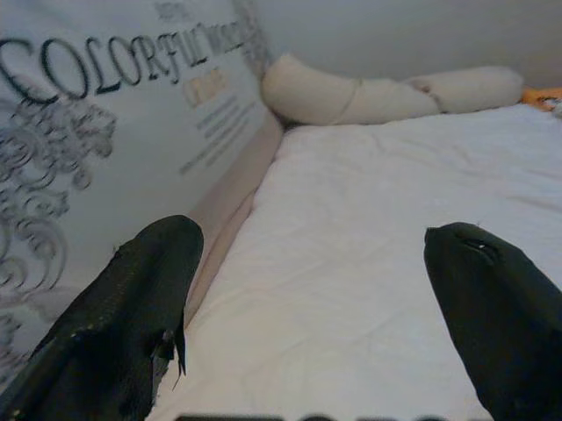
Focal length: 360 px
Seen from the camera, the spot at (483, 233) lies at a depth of 0.082 m.
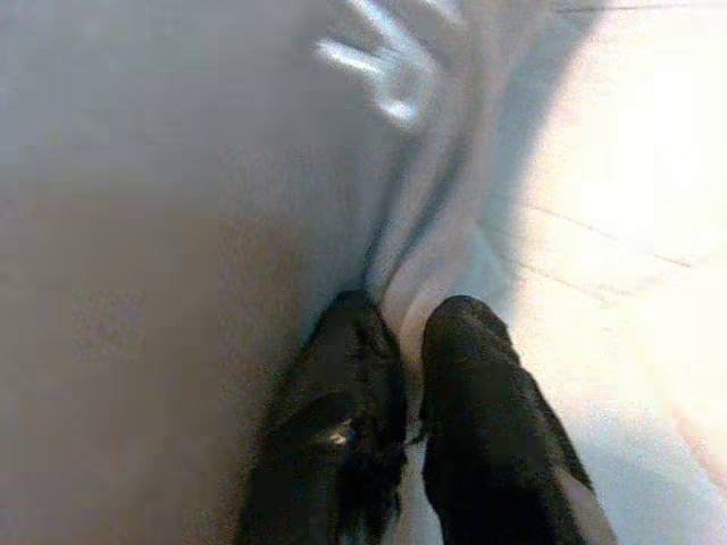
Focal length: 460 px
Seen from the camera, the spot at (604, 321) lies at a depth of 0.146 m.
